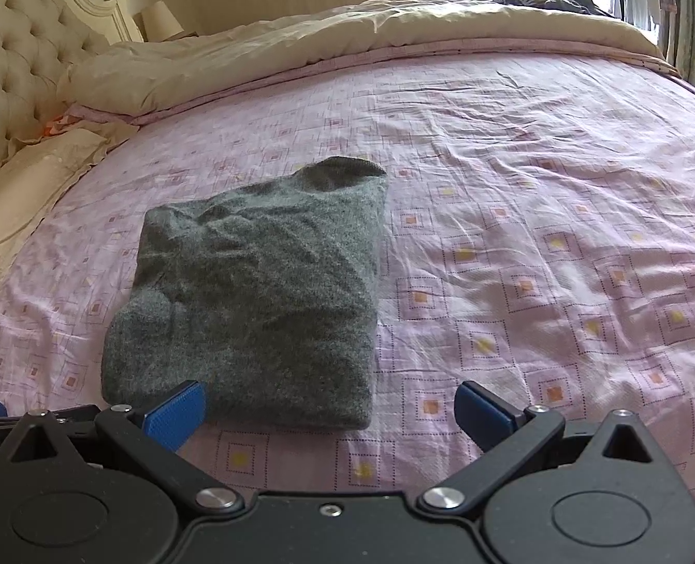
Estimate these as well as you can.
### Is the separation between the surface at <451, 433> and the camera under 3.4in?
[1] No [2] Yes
[1] No

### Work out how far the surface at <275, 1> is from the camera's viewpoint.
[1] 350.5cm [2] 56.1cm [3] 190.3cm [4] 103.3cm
[3] 190.3cm

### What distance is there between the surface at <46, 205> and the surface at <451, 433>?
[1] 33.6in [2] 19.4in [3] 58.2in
[1] 33.6in

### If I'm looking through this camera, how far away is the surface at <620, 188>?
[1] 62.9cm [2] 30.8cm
[2] 30.8cm

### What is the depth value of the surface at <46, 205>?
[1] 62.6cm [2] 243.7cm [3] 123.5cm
[1] 62.6cm

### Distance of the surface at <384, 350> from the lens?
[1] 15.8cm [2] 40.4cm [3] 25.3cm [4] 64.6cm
[3] 25.3cm

